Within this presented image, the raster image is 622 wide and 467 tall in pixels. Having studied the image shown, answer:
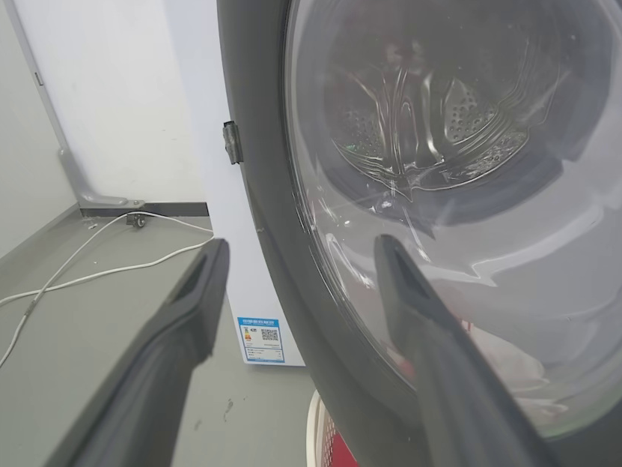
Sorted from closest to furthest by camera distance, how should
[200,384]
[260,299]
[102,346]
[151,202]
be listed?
1. [260,299]
2. [200,384]
3. [102,346]
4. [151,202]

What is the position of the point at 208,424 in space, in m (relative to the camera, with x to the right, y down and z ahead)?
(-0.170, 0.316, 0.615)

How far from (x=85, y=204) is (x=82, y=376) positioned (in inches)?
26.78

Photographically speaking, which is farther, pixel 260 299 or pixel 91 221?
pixel 91 221

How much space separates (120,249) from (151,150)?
311 mm

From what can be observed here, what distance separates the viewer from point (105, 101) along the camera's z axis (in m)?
1.046

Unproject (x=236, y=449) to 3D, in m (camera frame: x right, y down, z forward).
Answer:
(-0.117, 0.335, 0.576)

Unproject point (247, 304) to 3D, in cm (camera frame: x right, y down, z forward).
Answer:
(-10.2, 11.3, 58.9)

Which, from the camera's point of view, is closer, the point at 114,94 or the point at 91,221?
the point at 114,94

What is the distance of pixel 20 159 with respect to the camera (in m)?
0.986

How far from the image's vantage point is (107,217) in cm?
125.1

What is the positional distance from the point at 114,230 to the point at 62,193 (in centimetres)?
18.8

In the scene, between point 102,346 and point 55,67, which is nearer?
point 102,346

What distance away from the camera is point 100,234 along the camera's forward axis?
1175mm

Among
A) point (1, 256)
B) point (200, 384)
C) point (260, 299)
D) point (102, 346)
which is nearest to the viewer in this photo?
point (260, 299)

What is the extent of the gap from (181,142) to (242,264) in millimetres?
686

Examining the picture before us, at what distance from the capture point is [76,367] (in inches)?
29.13

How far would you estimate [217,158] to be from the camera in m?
0.452

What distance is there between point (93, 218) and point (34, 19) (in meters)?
0.607

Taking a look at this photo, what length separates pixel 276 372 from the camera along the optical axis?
0.687 m

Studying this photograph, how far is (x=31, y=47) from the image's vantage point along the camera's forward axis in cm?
98.2

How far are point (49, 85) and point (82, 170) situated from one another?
0.265 m

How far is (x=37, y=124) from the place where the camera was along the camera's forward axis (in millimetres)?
1036
